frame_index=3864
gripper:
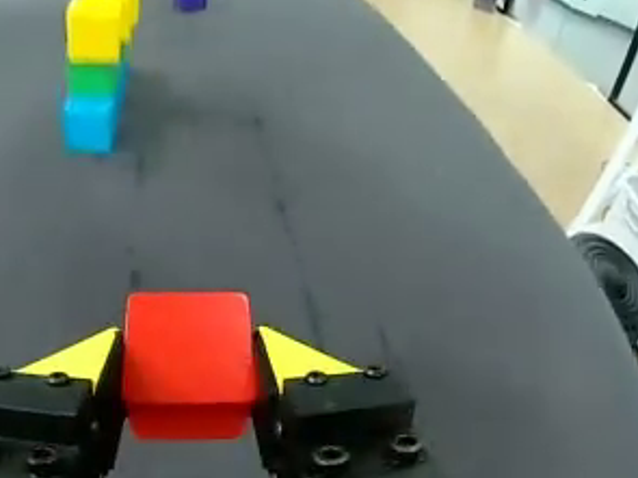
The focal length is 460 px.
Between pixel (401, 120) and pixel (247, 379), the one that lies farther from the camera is pixel (401, 120).
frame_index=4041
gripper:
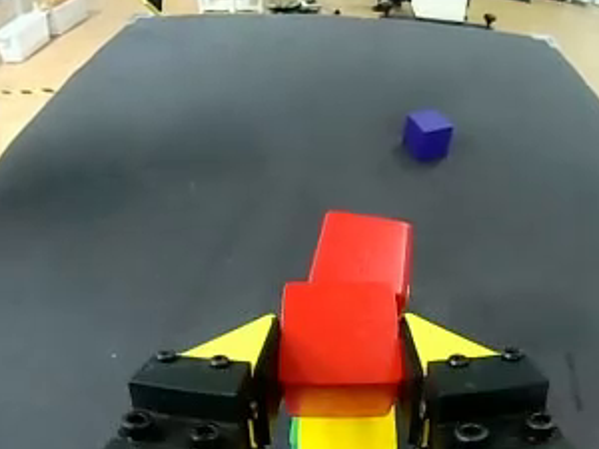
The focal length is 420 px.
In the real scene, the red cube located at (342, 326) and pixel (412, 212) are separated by 21.4 cm, point to point.
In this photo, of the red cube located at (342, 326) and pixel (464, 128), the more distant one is pixel (464, 128).
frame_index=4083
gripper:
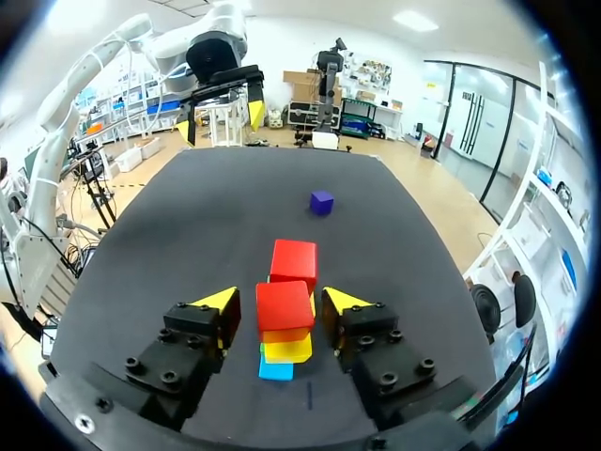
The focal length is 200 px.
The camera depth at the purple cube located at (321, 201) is 33.9 cm.
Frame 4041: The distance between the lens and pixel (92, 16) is 269.1 cm.
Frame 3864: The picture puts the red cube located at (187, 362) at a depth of 9.4 cm.
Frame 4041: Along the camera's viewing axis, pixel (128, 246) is 28.6 cm out.
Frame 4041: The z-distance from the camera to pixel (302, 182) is 32.8 cm.
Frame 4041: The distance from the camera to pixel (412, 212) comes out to 30.3 cm.
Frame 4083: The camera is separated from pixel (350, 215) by 35.8 cm.
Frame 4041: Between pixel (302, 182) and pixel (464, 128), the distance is 17.1 cm.
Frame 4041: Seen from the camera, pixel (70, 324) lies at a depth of 24.1 cm.
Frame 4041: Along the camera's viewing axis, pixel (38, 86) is 198.5 cm out.
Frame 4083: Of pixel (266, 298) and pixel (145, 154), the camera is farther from pixel (145, 154).
